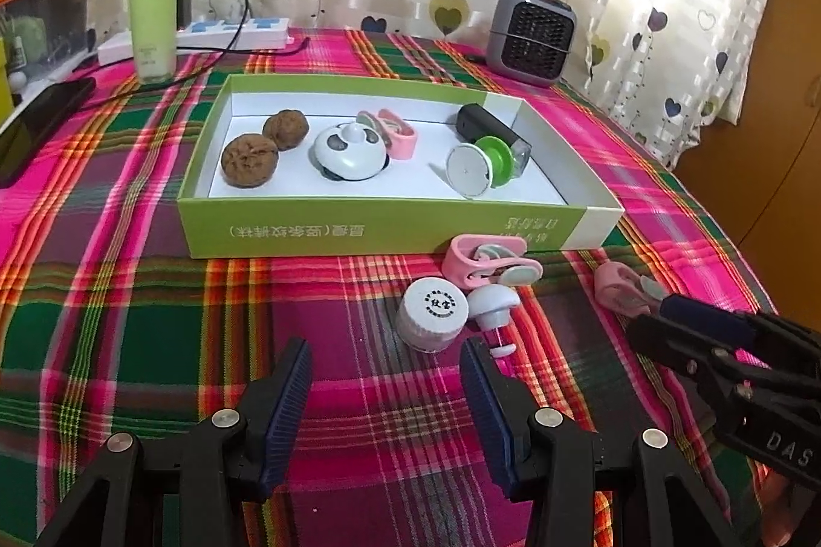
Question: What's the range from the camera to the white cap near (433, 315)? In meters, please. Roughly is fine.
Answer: roughly 0.14 m

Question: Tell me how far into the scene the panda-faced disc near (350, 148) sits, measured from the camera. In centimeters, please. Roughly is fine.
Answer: roughly 21 cm

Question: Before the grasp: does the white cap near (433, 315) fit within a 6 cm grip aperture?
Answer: yes

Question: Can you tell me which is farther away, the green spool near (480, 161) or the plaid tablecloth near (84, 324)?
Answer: the green spool

